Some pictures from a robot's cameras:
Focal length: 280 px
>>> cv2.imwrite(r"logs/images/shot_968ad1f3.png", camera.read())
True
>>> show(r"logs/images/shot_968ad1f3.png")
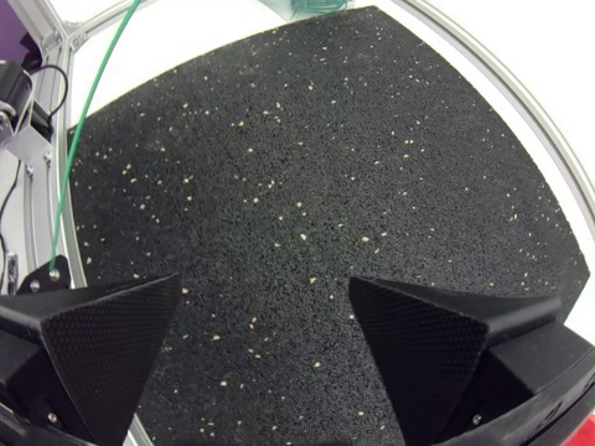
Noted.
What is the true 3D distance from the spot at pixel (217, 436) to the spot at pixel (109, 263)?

approx. 211 mm

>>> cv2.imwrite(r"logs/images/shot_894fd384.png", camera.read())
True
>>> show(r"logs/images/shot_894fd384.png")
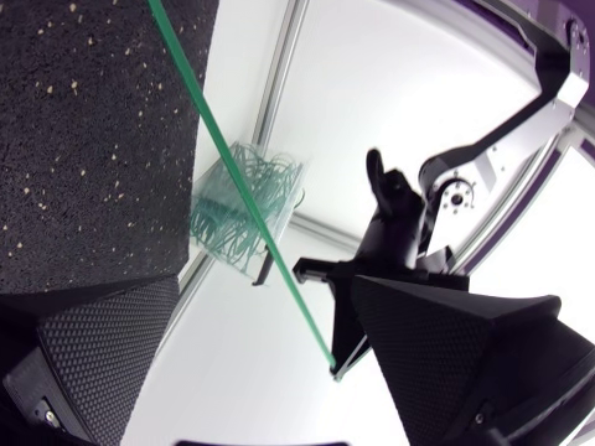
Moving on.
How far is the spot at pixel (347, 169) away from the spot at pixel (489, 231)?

approx. 489 mm

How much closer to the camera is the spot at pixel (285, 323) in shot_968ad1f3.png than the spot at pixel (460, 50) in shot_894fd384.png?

256 mm

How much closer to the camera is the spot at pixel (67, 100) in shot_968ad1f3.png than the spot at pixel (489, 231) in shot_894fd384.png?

390 mm

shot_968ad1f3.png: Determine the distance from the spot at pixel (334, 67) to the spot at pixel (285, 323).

approx. 322 mm

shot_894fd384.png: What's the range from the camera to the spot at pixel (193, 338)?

approx. 575 mm

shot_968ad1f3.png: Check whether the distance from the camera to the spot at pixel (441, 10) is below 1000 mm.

yes

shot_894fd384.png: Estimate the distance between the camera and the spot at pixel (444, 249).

approx. 291 mm

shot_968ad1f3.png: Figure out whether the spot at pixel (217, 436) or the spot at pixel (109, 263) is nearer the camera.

the spot at pixel (217, 436)

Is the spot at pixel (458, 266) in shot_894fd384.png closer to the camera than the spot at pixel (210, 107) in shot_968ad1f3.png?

no

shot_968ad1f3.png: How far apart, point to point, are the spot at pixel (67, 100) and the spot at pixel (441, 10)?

approx. 732 mm

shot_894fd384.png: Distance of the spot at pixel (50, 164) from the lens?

approx. 138 mm

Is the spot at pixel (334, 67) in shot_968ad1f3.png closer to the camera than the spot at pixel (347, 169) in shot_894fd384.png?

yes

